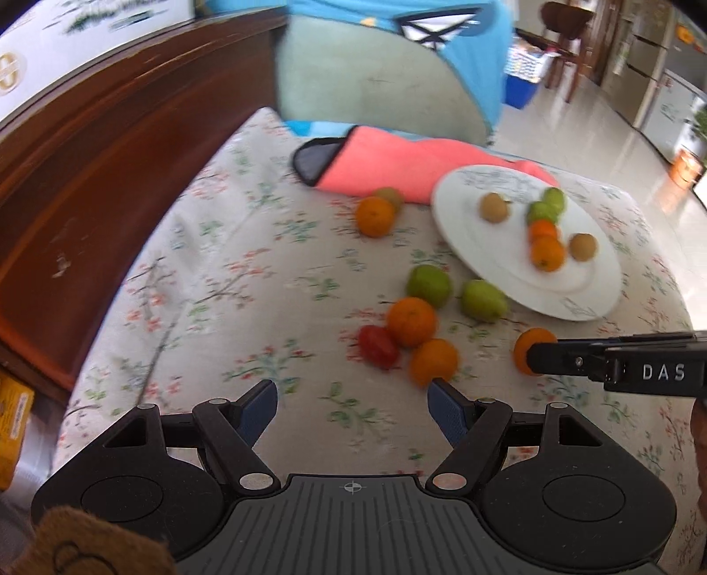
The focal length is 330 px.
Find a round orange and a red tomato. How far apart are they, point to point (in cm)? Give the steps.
Round orange: at (411, 322), depth ≈ 20.0 cm
Red tomato: at (379, 350), depth ≈ 19.7 cm
Gap in the image plane ≈ 2.6 cm
Depth gap = 20.0 - 19.7 = 0.3 cm
Straight-line distance = sqrt(gap in the image plane^2 + depth gap^2) = sqrt(2.6^2 + 0.3^2) = 2.6 cm
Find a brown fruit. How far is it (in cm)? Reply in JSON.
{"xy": [583, 244], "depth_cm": 24.8}
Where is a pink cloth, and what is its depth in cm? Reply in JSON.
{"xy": [376, 158], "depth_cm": 29.9}
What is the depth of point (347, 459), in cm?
17.3
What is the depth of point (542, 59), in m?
1.09
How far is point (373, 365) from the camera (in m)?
0.21
